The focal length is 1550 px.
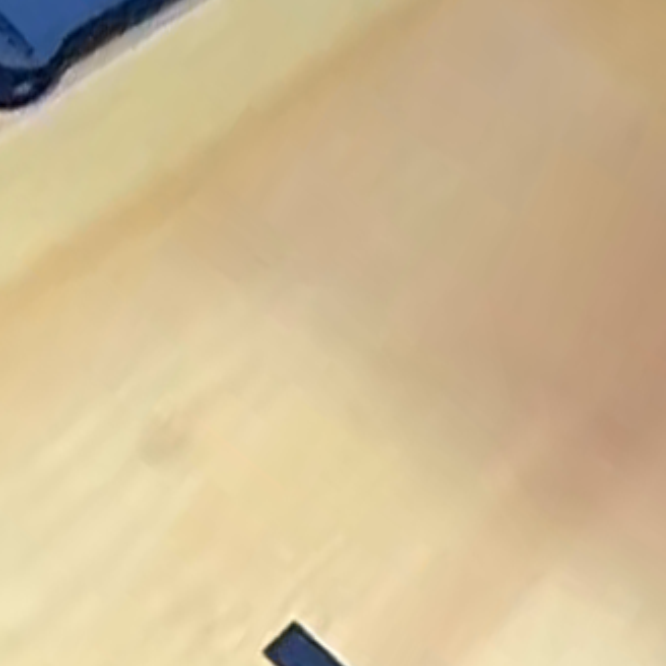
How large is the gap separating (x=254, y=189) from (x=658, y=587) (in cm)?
15.2

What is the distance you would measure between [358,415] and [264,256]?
0.176ft

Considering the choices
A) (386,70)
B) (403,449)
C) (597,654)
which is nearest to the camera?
(597,654)

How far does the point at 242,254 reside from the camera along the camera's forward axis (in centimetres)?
39.8

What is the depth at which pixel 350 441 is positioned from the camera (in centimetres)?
36.9

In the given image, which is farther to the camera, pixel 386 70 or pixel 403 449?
pixel 386 70

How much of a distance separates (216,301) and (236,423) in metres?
0.04

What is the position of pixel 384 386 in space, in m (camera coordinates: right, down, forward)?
(0.013, 0.013, 0.378)

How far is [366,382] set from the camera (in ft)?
1.24

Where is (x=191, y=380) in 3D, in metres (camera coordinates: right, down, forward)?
(-0.034, 0.012, 0.378)

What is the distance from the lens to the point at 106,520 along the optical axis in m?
0.36

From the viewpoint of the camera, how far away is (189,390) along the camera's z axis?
377 millimetres

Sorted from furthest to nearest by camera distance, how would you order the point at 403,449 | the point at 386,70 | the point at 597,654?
the point at 386,70, the point at 403,449, the point at 597,654

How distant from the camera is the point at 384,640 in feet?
1.12

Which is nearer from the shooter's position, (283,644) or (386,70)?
(283,644)

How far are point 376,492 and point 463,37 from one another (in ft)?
0.56

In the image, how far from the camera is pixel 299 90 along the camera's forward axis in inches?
17.65

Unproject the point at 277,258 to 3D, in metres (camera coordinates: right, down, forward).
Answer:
(-0.014, -0.019, 0.401)

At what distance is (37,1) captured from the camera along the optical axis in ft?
1.48

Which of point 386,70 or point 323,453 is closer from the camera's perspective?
point 323,453

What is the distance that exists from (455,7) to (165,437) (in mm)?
181

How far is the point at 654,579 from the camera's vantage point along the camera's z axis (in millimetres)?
344
